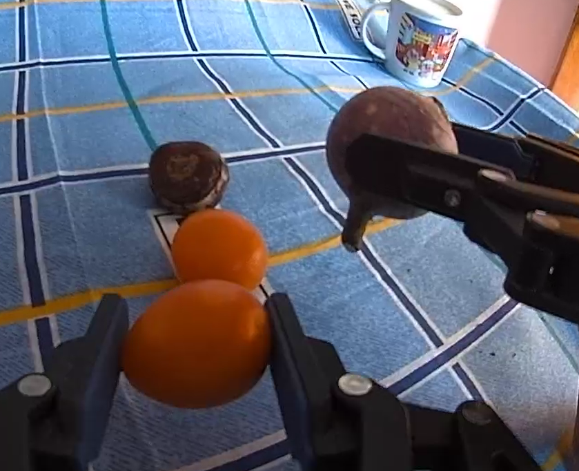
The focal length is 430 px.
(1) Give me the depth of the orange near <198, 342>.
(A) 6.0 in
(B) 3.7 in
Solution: B
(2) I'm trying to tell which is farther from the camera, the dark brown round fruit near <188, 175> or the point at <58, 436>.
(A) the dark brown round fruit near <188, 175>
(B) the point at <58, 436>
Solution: A
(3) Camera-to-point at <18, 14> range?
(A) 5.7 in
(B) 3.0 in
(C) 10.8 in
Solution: C
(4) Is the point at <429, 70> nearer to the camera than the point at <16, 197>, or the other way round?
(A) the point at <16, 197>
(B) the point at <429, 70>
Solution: A
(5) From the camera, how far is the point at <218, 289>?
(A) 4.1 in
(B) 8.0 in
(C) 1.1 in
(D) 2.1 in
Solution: A
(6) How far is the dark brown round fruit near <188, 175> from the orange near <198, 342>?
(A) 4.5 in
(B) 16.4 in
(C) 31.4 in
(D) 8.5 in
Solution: A
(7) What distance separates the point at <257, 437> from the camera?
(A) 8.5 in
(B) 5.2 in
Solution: B
